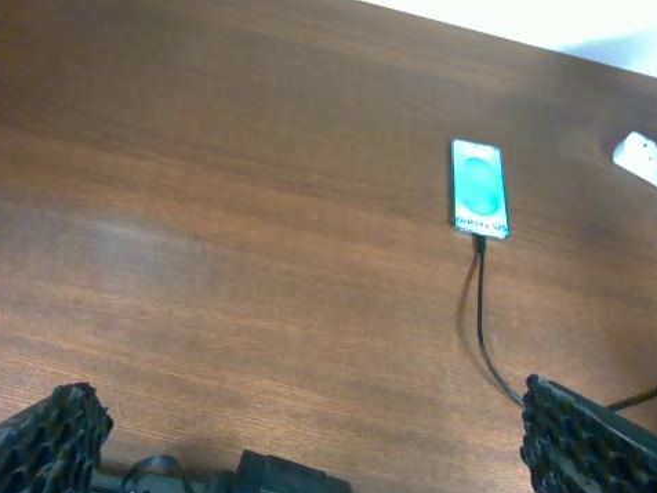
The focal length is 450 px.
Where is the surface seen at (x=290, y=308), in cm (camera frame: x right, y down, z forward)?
(-3.9, 6.3, 45.5)

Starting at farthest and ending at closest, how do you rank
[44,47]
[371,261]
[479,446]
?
[44,47], [371,261], [479,446]

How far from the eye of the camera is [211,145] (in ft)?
1.764

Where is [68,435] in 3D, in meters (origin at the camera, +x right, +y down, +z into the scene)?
(-0.049, 0.036, 0.082)

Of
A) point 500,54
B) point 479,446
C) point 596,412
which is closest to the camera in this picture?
point 596,412

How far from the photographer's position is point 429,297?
493mm

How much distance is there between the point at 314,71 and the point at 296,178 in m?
0.199

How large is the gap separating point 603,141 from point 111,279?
70.4cm

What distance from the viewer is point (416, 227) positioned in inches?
21.10

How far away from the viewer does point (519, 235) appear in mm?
561

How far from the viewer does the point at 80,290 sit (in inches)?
16.61

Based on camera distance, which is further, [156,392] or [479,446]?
[479,446]

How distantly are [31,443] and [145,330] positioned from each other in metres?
0.368

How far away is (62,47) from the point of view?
0.571 meters

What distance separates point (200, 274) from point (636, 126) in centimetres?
71.1

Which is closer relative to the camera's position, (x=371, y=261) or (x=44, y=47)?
(x=371, y=261)

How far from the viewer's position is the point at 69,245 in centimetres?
44.2

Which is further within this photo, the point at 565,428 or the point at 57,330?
the point at 57,330

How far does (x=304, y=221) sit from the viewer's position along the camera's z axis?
0.510m

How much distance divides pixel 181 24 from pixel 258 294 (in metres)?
0.433

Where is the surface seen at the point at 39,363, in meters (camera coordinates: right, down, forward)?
(-0.254, 0.103, 0.384)

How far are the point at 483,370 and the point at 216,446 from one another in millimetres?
272

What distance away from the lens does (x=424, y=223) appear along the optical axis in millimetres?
542
